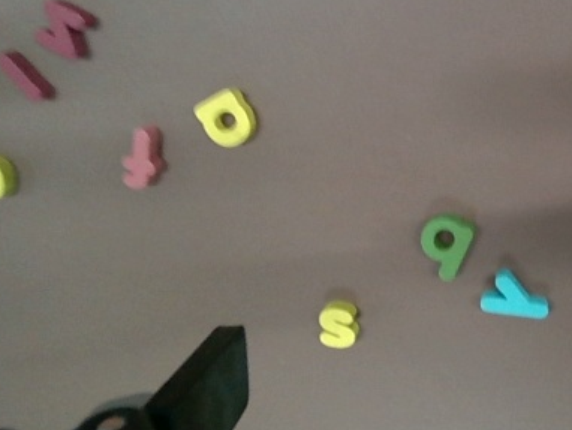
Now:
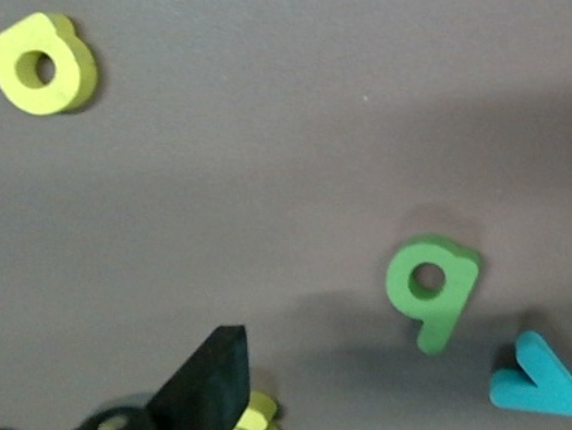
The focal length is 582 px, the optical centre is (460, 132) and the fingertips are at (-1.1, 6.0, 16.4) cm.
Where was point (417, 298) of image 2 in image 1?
[438, 249]
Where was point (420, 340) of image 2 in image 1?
[440, 273]
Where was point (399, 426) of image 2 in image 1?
[428, 322]
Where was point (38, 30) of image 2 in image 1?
[227, 100]
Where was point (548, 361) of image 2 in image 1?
[513, 285]
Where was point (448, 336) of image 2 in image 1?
[456, 270]
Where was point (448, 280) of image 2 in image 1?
[456, 239]
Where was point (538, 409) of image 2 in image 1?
[507, 313]
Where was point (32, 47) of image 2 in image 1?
[223, 109]
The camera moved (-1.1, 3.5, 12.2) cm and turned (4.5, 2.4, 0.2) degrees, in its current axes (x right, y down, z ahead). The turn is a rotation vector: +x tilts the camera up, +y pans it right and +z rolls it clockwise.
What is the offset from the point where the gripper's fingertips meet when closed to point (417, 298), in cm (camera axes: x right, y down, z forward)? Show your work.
In image 1: (438, 249)
Lens distortion: small
With the camera's turn undone = (438, 249) rotated by (-4.5, -2.4, -0.2) degrees = (413, 298)
Parallax in x = 413 - 417 = -4 px, too small to triangulate
Depth by eye ~ 16.5 cm
Right of the camera = (x - centre x) * depth / focal length = (417 - 460) * 16.5 / 582 = -1.2 cm
Down from the camera = (y - centre y) * depth / focal length = (298 - 132) * 16.5 / 582 = 4.7 cm
Offset = (right, down, depth) - fingertips = (-1.2, 4.7, 16.5) - (-1.1, 6.0, 16.4) = (-0.1, -1.3, 0.1) cm
Between the fingers? maybe
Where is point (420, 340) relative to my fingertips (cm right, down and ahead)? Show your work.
In image 1: (440, 273)
Lens distortion: small
With the camera's turn undone = (440, 273) rotated by (-4.5, -2.4, -0.2) degrees = (415, 323)
Parallax in y = 323 - 340 = -17 px
Pixels from centre = 323 - 132 = 191 px
Depth = (focal length * move down - pixels from centre * move ahead) / parallax = (582 * 3.5 - 191 * 12.2) / (-17) = (2037 - 2330.2) / (-17) = -293.2 / (-17) = 17.2 cm
Right of the camera = (x - centre x) * depth / focal length = (420 - 460) * 17.2 / 582 = -1.2 cm
Down from the camera = (y - centre y) * depth / focal length = (340 - 132) * 17.2 / 582 = 6.1 cm
Offset = (right, down, depth) - fingertips = (-1.2, 6.1, 17.2) - (-1.1, 6.0, 16.4) = (-0.1, 0.1, 0.8) cm
Between the fingers? maybe
